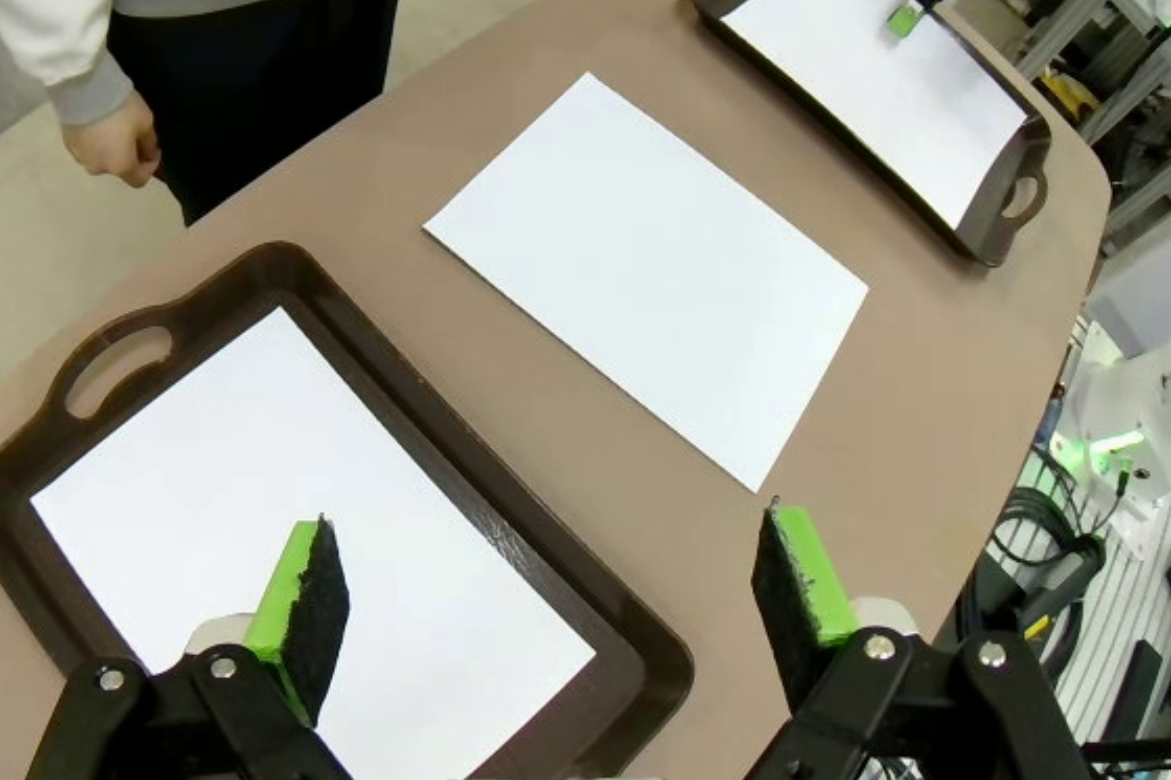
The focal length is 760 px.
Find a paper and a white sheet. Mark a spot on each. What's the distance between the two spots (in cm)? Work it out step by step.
Paper: at (649, 262), depth ~ 55.4 cm
White sheet: at (914, 95), depth ~ 69.7 cm
Difference in the image plane ~ 36.3 cm
Depth difference = 69.7 - 55.4 = 14.3 cm
Total distance = sqrt(difference in the image plane**2 + depth difference**2) = sqrt(36.3**2 + 14.3**2) = 39.0 cm
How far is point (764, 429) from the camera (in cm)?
51.7
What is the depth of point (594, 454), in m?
0.49
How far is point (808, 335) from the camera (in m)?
0.56
